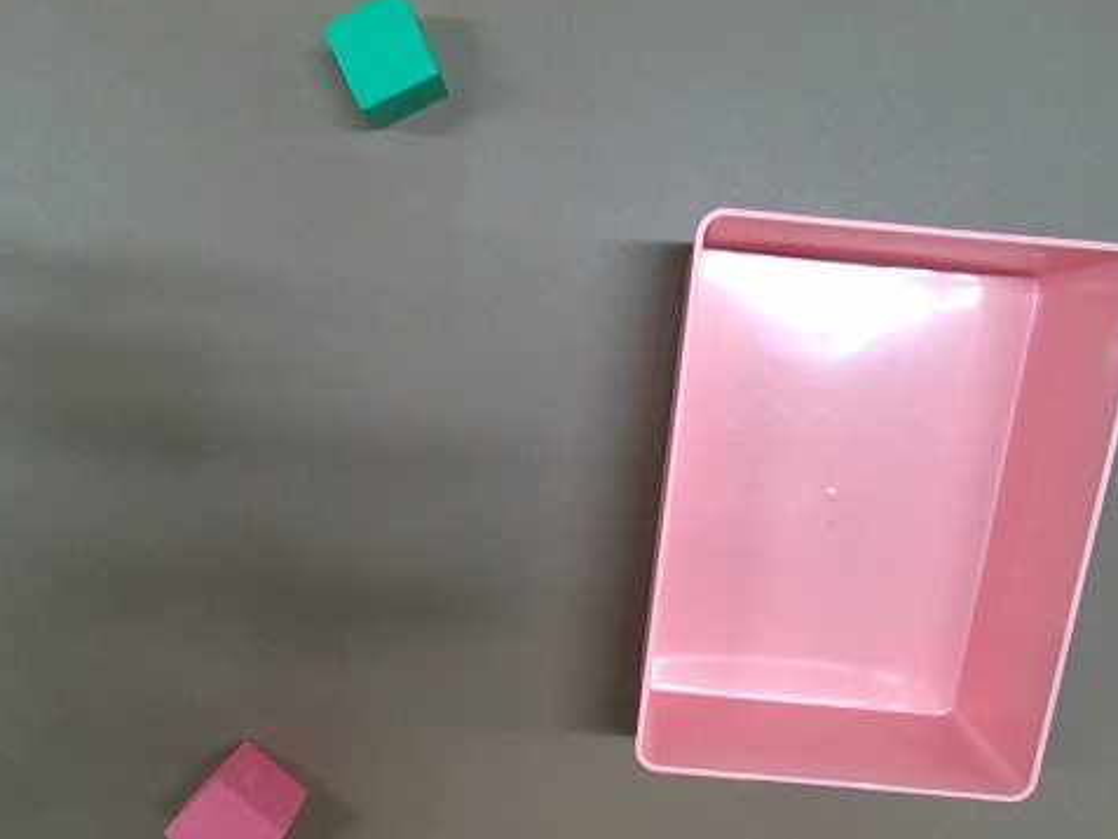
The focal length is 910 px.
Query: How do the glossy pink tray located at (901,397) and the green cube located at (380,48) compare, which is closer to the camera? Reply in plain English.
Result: Comparing the glossy pink tray located at (901,397) with the green cube located at (380,48), the nearer to the camera is the green cube.
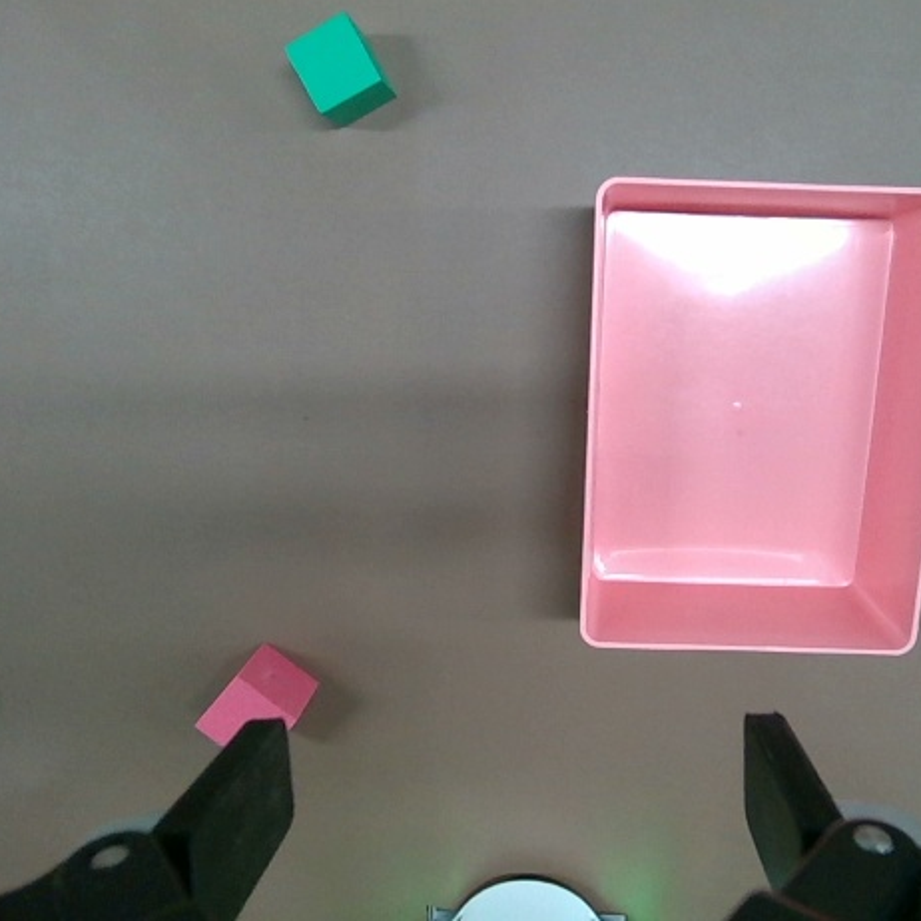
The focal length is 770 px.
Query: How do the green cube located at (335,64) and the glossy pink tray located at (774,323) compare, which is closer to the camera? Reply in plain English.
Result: Comparing the green cube located at (335,64) with the glossy pink tray located at (774,323), the nearer to the camera is the green cube.
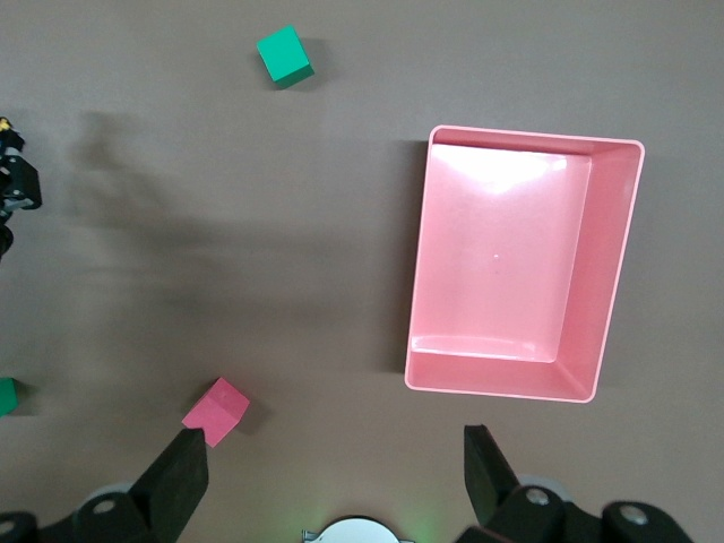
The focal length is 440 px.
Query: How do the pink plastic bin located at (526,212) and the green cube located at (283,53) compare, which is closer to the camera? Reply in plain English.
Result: Comparing the pink plastic bin located at (526,212) with the green cube located at (283,53), the nearer to the camera is the green cube.
